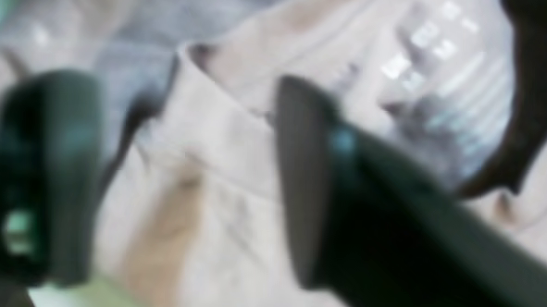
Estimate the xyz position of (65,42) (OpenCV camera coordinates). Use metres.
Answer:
(-0.066, -0.035, 0.151)

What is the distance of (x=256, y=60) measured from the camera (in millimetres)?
162

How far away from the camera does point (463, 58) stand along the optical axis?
6.86 inches

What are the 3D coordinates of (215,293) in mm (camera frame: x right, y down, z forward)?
(-21, 49, 178)

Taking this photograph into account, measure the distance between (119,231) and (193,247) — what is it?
26 mm

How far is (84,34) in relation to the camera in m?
0.152

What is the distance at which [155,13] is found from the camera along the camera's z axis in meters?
0.155

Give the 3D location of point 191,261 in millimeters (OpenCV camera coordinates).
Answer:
(-29, 37, 173)

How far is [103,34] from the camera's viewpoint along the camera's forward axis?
0.153 meters

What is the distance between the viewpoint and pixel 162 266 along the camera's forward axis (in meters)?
0.172

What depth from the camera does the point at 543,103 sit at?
17.8 cm

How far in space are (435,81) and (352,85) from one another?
0.026m

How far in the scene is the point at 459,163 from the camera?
0.176m

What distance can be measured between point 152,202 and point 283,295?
0.057 metres

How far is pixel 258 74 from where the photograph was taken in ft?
0.533

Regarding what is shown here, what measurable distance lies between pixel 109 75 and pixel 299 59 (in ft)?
0.199
